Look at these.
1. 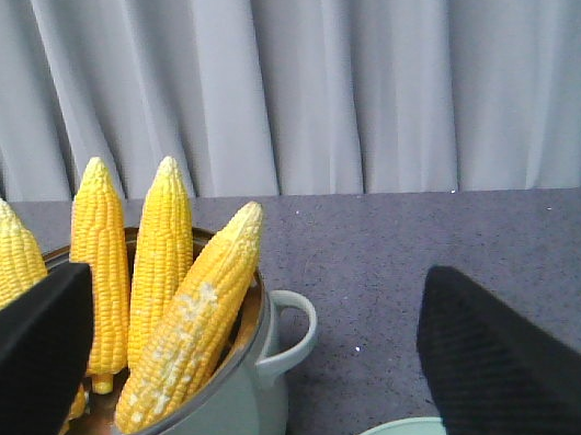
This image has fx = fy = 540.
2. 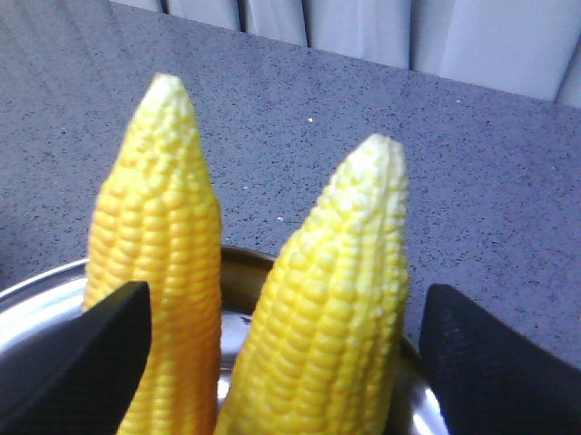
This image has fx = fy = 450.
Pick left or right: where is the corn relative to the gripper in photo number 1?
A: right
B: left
B: left
